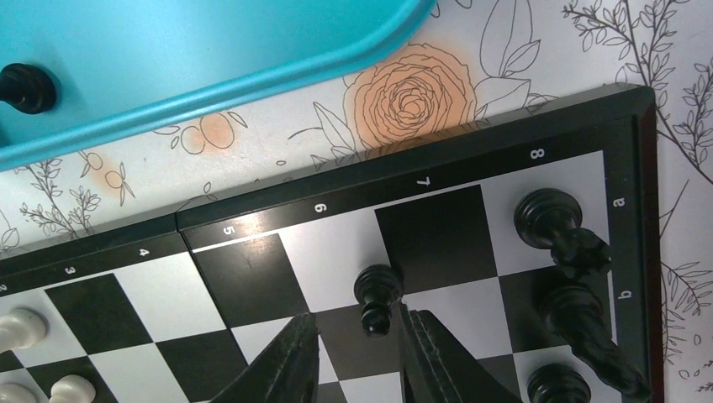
How far away along the pointing direction is the black pawn from the gripper fingertips?
=> 0.6 in
